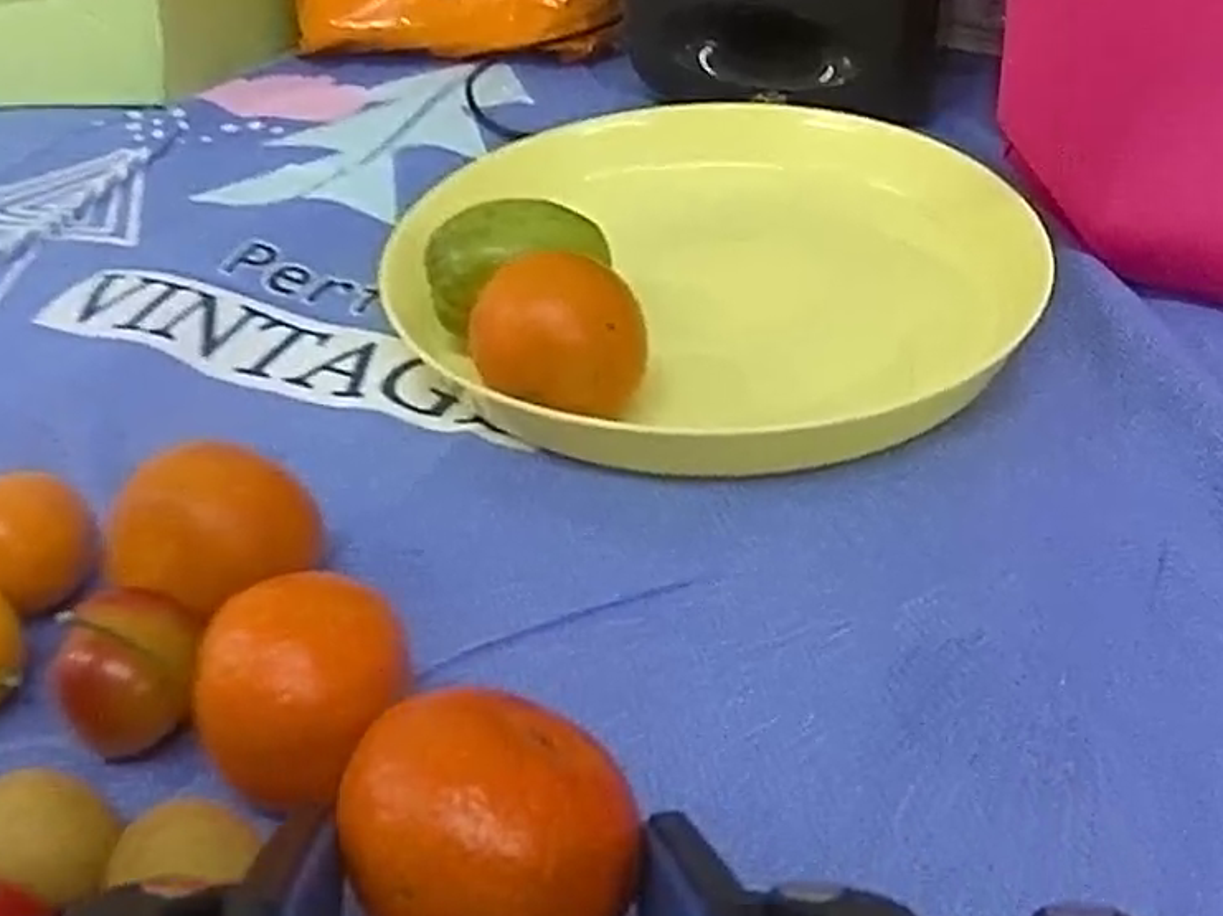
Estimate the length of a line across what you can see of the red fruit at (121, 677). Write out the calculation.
True size ≈ 3.1 cm
Opposite edges: (108, 758), (136, 589)
Apparent size = √((136 - 108)² + (758 - 589)²) = 171 px
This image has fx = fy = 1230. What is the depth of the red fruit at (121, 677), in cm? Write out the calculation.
Depth = focal length · true size / apparent size = 1230 · 3.1 / 171 = 22.3 cm
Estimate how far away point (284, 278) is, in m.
0.371
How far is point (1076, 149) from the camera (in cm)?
30.3
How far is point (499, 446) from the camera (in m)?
0.296
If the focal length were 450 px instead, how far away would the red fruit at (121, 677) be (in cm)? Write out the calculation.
Depth = focal length · true size / apparent size = 450 · 3.1 / 171 = 8.2 cm
